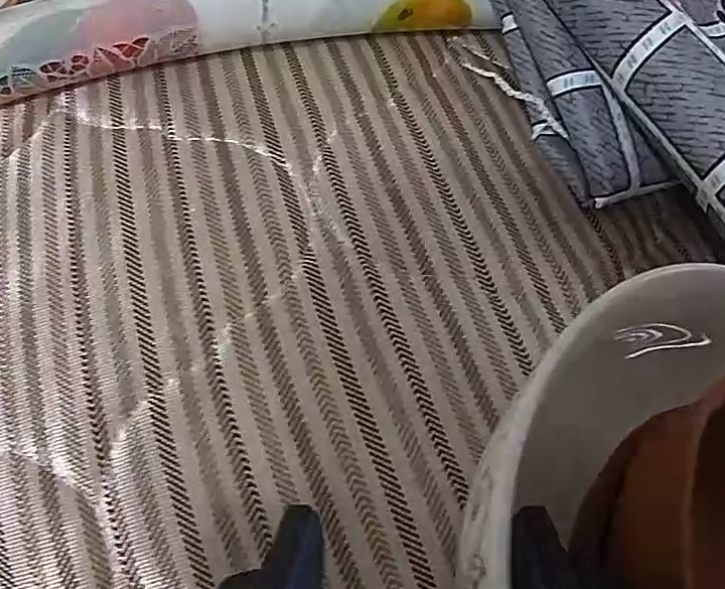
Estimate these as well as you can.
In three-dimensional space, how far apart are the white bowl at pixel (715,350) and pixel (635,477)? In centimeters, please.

4.8cm

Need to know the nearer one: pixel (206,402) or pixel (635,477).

Pixel (635,477)

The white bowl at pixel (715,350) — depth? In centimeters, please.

12.2cm

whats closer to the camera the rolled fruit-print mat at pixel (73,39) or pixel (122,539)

Pixel (122,539)

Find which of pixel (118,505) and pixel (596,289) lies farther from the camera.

Pixel (596,289)

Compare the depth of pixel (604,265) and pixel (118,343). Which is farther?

Pixel (604,265)

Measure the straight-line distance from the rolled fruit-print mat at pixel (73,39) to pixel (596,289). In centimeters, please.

18.4cm

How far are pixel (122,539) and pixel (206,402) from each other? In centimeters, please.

3.9cm

